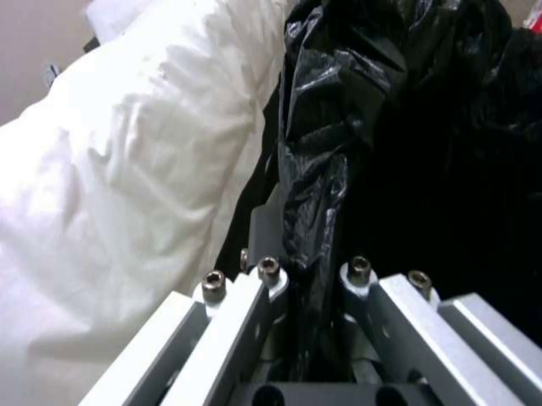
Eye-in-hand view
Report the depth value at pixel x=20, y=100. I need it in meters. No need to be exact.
2.06
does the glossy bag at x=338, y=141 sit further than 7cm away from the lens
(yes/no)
Yes
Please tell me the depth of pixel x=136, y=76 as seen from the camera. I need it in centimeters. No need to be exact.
36
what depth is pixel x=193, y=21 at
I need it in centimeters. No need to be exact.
48
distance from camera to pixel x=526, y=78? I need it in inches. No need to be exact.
6
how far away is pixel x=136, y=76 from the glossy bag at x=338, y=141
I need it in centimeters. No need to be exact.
34
